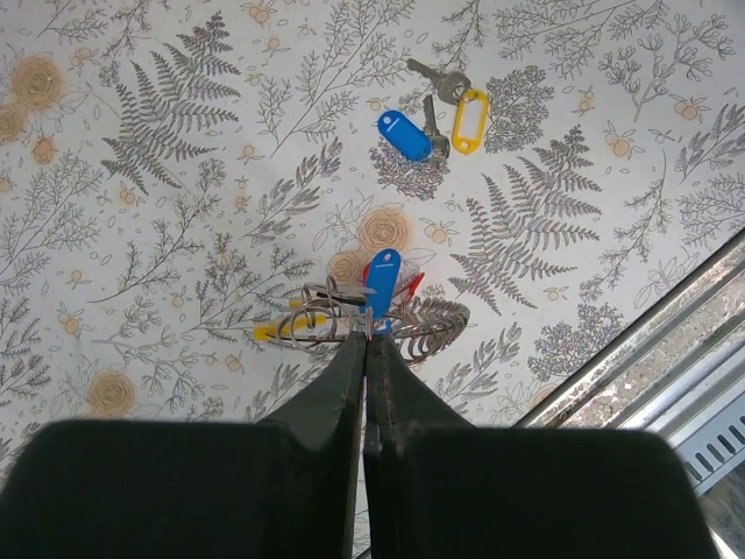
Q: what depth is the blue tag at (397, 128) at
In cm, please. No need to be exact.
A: 35 cm
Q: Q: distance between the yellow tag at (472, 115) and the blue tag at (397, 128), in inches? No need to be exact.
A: 2 in
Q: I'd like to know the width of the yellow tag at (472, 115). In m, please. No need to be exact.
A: 0.02 m
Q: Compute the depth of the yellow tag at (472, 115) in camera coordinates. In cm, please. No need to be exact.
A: 35 cm
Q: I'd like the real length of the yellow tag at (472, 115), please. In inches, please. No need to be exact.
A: 2 in
